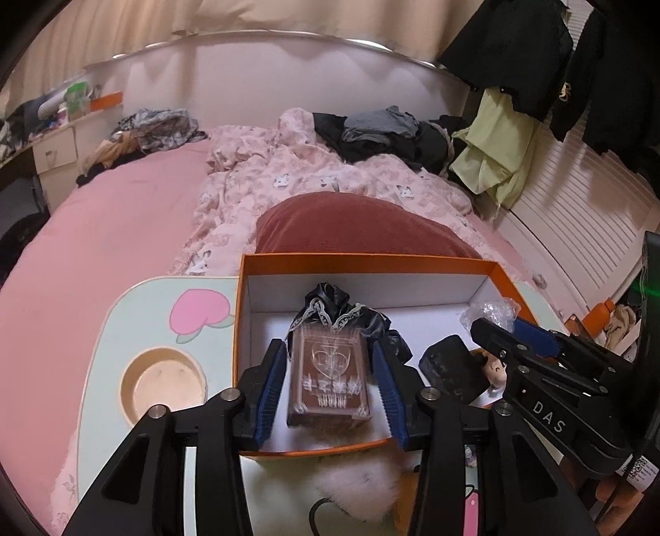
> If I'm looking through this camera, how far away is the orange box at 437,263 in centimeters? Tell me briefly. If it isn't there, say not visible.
20.4 centimeters.
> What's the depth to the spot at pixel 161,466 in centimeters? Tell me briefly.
About 4.0 centimeters from the camera.
